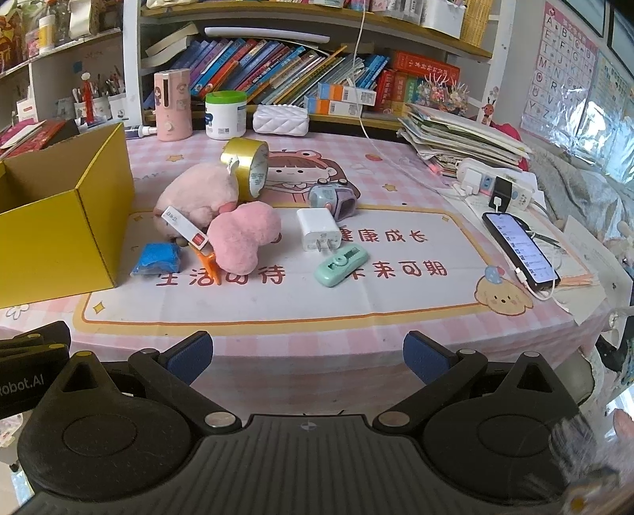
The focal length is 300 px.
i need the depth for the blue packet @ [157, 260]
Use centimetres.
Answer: Looks like 26.8 cm.
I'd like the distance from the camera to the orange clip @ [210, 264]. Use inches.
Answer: I'd estimate 10.7 in.
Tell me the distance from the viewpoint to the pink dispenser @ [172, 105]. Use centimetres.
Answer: About 51.7 cm.
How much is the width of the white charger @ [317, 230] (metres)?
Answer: Somewhere near 0.043 m.
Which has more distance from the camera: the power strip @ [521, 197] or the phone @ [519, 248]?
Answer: Looks like the power strip.
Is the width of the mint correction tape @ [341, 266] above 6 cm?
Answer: no
